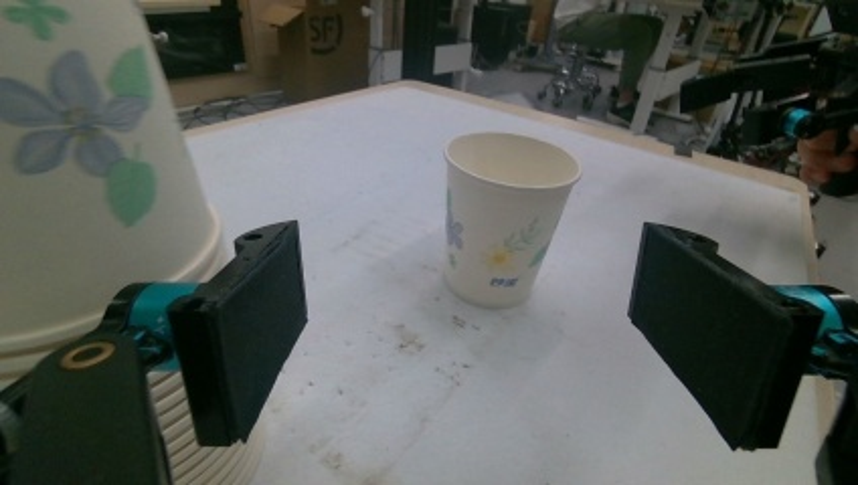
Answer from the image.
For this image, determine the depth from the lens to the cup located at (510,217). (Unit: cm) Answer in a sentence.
Measured from the camera, the cup located at (510,217) is 20.8 cm away.
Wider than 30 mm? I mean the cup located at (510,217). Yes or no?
Yes
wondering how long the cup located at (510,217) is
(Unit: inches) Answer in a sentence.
In the real world, the longest dimension of the cup located at (510,217) is about 3.9 in.
